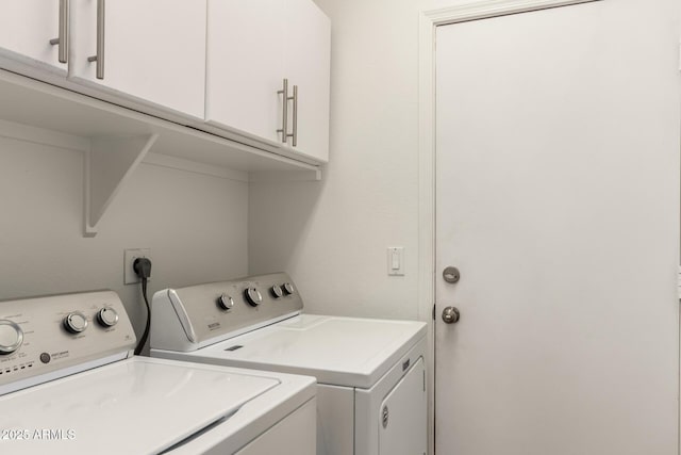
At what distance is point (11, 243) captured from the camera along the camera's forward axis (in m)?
1.18

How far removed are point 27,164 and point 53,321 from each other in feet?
1.44

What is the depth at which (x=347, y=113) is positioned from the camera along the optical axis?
197 centimetres

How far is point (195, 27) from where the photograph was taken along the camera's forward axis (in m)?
1.19

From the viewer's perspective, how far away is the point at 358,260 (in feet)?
6.40

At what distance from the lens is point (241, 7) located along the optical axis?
1.36 meters

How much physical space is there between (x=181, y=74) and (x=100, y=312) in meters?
0.60

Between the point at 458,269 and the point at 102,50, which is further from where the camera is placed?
the point at 458,269

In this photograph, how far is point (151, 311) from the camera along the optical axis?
1.33 metres

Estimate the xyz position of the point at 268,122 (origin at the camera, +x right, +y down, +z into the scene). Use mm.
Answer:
(-223, -327, 1496)

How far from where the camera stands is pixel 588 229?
1.66 metres

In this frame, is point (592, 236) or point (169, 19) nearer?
point (169, 19)

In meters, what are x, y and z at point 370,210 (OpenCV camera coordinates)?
(0.12, -0.07, 1.93)

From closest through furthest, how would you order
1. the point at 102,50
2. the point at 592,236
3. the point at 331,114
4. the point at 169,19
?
1. the point at 102,50
2. the point at 169,19
3. the point at 592,236
4. the point at 331,114

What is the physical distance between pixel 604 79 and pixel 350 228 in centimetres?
105

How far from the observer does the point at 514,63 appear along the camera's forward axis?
5.72 feet

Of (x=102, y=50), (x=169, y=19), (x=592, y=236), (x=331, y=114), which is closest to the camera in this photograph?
(x=102, y=50)

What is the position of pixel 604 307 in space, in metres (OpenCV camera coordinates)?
(0.90, 0.27, 1.64)

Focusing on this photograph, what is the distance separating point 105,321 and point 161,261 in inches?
20.4

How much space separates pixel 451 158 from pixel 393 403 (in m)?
0.95

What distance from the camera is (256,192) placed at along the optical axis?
2135mm

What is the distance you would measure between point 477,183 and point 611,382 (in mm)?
814

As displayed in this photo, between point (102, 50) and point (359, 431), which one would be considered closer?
point (102, 50)
